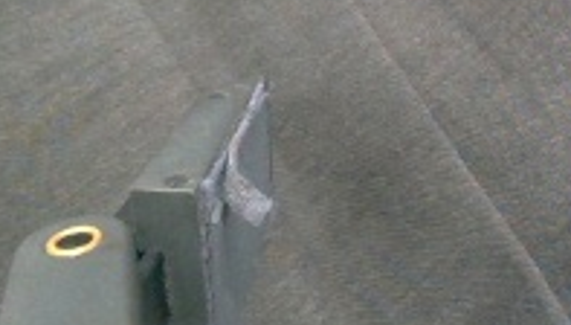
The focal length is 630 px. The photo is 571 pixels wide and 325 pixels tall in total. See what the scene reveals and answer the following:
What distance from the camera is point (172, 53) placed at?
179mm

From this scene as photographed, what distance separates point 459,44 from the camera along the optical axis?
0.18 metres

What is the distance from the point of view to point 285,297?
0.16 meters

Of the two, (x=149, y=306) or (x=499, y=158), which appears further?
(x=499, y=158)

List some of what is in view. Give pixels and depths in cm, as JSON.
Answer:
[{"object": "cloth", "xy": [424, 30], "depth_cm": 18.1}]

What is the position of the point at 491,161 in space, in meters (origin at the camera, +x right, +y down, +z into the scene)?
(0.056, 0.000, 0.166)

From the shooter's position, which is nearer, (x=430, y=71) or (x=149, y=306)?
(x=149, y=306)

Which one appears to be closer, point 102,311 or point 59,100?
point 102,311

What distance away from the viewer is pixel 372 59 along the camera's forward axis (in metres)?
0.17

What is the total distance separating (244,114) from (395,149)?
7.8 centimetres

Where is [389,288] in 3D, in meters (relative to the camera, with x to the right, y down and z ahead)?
(0.027, 0.032, 0.160)

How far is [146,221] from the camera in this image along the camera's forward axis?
7.8cm

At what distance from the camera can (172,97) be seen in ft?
0.57

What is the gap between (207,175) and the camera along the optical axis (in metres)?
0.08

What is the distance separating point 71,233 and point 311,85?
0.11m

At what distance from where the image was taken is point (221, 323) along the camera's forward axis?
8.4cm

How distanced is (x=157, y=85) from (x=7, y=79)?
37 millimetres
